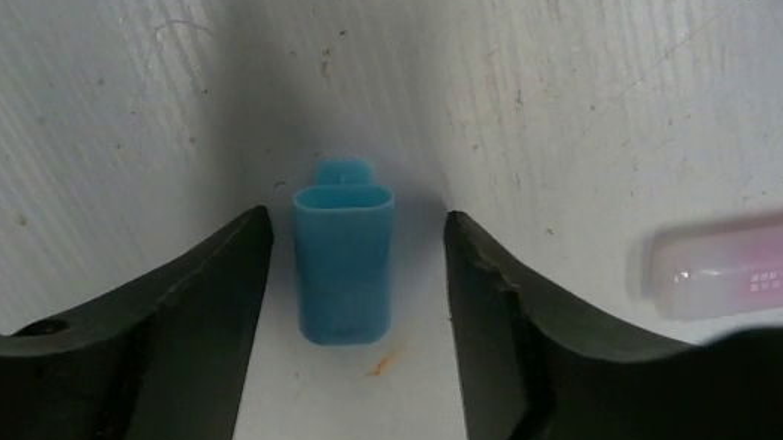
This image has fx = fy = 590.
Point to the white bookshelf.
I don't see any white bookshelf in this image.
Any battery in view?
No.
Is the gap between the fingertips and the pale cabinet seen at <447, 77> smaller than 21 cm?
I don't see the pale cabinet anywhere in the frame.
Point to the pink marker, then give the depth in centimeters.
<753, 264>, 15 cm
